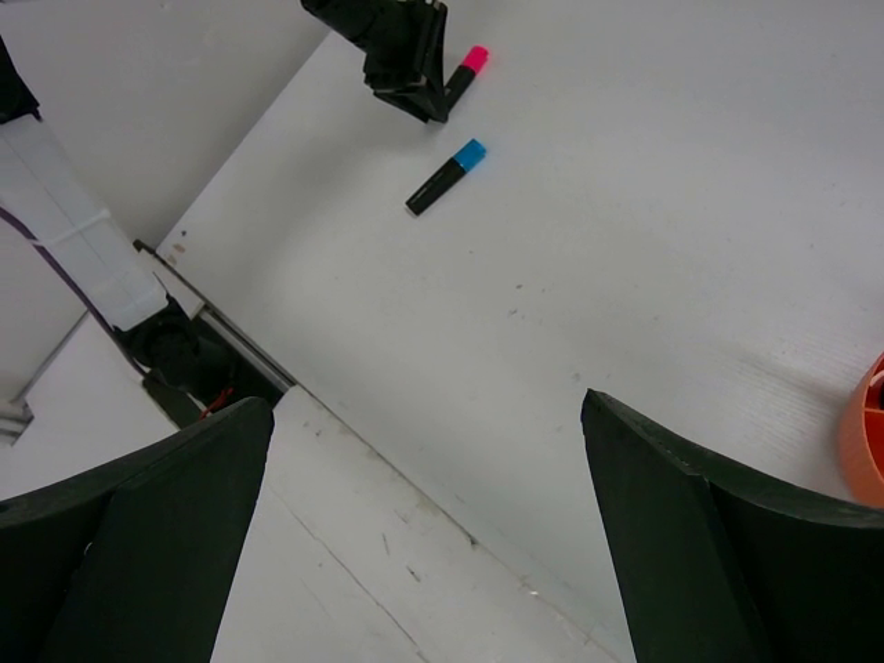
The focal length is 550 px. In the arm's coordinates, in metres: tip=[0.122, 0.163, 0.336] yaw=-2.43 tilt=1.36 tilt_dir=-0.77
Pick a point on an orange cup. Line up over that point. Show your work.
Orange cup: pixel (861, 434)
Spot straight below the gripper: (605, 535)
Error right in the image ≈ 0.157 m
Error up in the image ≈ 0.035 m
Image right, in the arm's axes = (cos(yaw), sin(yaw)) = (cos(-2.43), sin(-2.43)) = (-0.757, -0.653)
Image up, in the arm's axes = (-sin(yaw), cos(yaw)) = (0.653, -0.757)
Move = error right * image right + error up * image up = 0.157 * (-0.757, -0.653) + 0.035 * (0.653, -0.757) = (-0.096, -0.129) m
Target = tip + move = (0.122, 0.163) + (-0.096, -0.129) = (0.026, 0.034) m
Length of the move = sqrt((-0.096)^2 + (-0.129)^2) = 0.161 m
Lined up before the move (within 0.02 m)? 0.161 >= 0.02, so no
